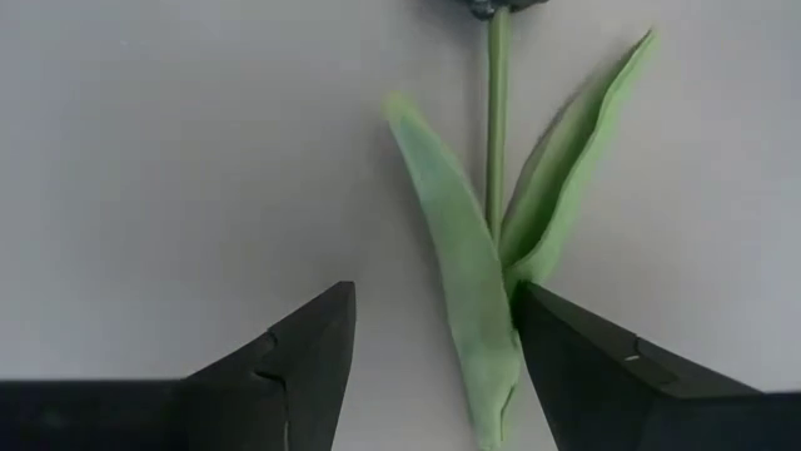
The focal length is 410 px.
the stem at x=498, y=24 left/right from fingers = Right by 0.5in.
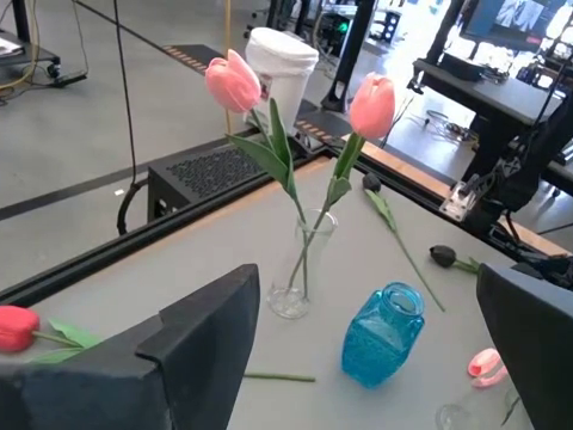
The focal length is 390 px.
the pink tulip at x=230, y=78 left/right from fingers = Left by 3.3in.
